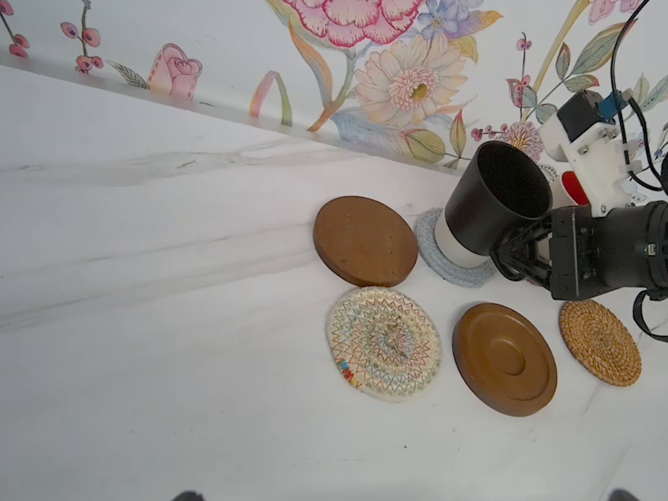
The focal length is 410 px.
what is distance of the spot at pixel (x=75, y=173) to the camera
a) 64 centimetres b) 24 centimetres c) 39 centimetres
c) 39 centimetres
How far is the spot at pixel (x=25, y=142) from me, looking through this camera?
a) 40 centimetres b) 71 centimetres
a) 40 centimetres
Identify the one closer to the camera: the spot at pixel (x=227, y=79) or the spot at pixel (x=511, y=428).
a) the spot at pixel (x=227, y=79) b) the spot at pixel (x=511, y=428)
b) the spot at pixel (x=511, y=428)
